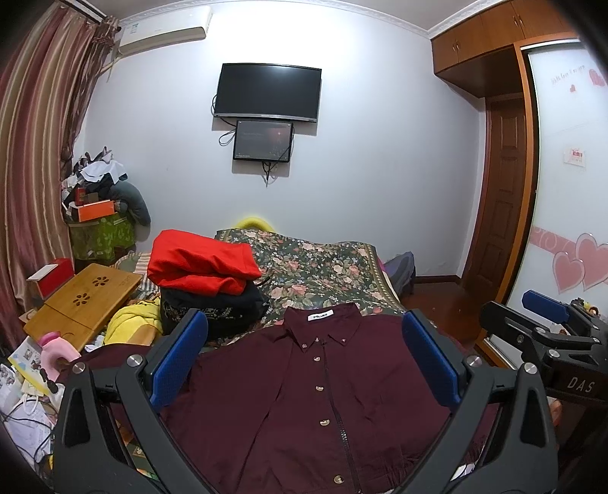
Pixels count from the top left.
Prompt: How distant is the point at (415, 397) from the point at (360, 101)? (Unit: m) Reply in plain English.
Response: The point at (360, 101) and the point at (415, 397) are 1.86 metres apart.

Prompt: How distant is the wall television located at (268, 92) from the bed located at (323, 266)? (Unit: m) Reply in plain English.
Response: The bed located at (323, 266) and the wall television located at (268, 92) are 1.27 metres apart.

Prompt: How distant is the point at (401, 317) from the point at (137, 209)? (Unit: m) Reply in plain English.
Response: The point at (137, 209) and the point at (401, 317) are 1.79 metres apart.

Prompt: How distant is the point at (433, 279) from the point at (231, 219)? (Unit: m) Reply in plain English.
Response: The point at (231, 219) and the point at (433, 279) are 2.00 metres apart.

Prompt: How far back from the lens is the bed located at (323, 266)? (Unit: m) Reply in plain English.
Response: Relative to the camera, the bed located at (323, 266) sits at a depth of 0.95 metres.

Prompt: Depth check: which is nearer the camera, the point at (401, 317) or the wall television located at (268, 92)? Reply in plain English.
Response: The point at (401, 317) and the wall television located at (268, 92) differ in depth, and the closer of them is the point at (401, 317).

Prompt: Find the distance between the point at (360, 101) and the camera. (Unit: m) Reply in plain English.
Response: In this image, the depth of the point at (360, 101) is roughly 1.52 metres.

